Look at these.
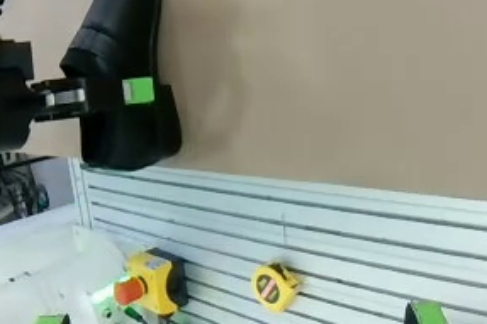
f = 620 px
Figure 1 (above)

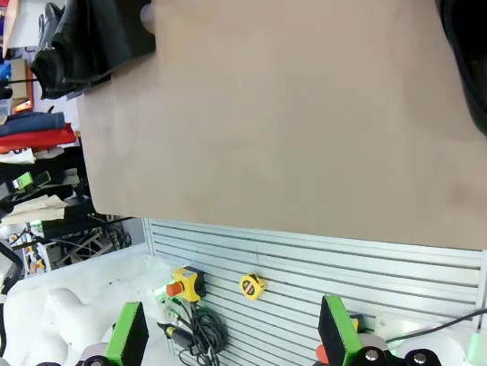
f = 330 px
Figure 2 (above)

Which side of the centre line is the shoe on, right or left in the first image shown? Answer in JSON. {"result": "left"}
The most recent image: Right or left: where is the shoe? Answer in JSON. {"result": "right"}
